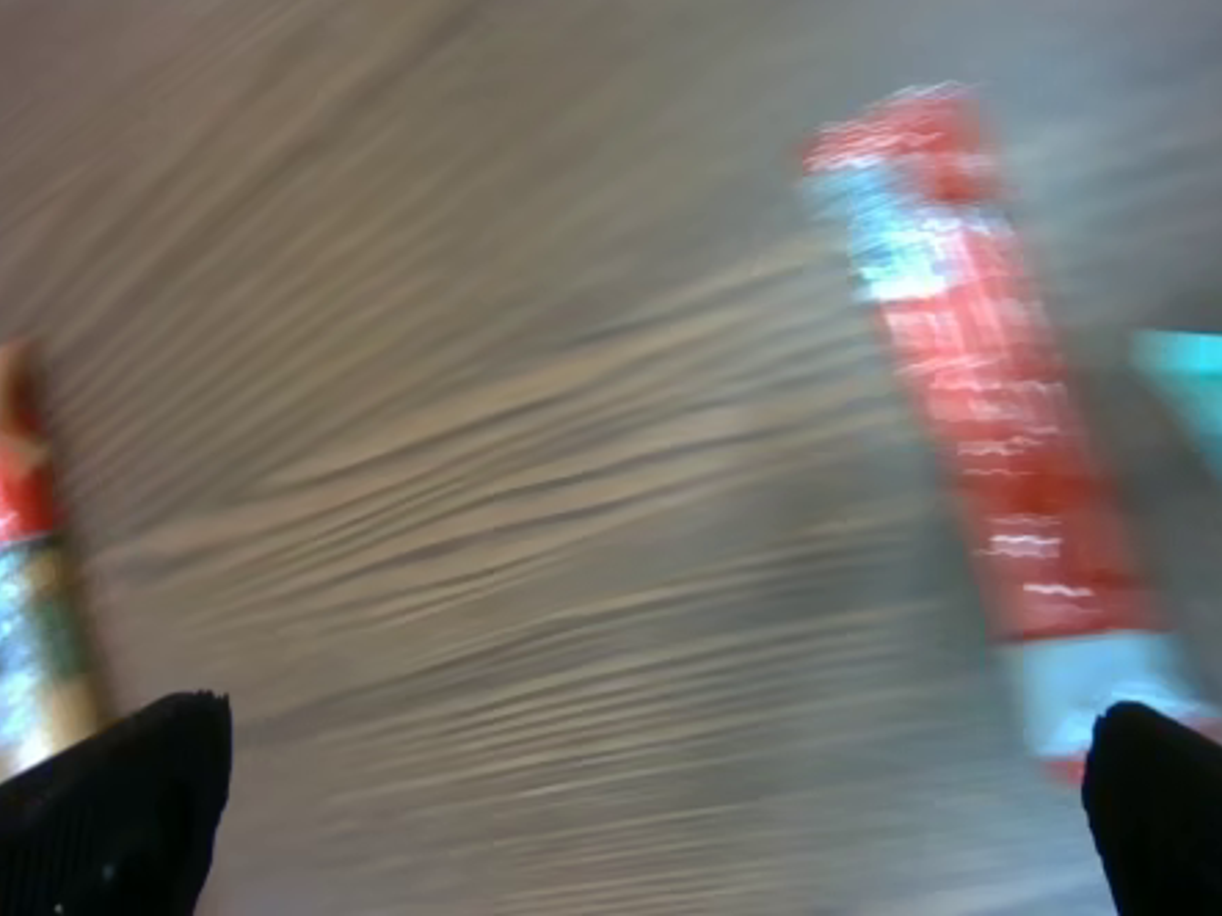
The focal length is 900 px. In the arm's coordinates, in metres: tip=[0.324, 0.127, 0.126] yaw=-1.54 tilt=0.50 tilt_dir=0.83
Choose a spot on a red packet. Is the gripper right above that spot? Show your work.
Red packet: pixel (988, 420)
Where the gripper would land: (863, 513)
Gap right in the picture: about 0.028 m
Gap up in the picture: about 0.024 m
Picture right, in the arm's axes = (cos(yaw), sin(yaw)) = (cos(-1.54), sin(-1.54)) = (0.031, -1.000)
Picture up, in the arm's axes = (-sin(yaw), cos(yaw)) = (1.000, 0.031)
Move = gap right * picture right + gap up * picture up = 0.028 * (0.031, -1.000) + 0.024 * (1.000, 0.031) = (0.025, -0.027) m
Target = tip + move = (0.324, 0.127) + (0.025, -0.027) = (0.349, 0.100) m
Distance to move = sqrt(0.025^2 + (-0.027)^2) = 0.037 m
Lined up (within 0.02 m)? 0.037 >= 0.02, so no
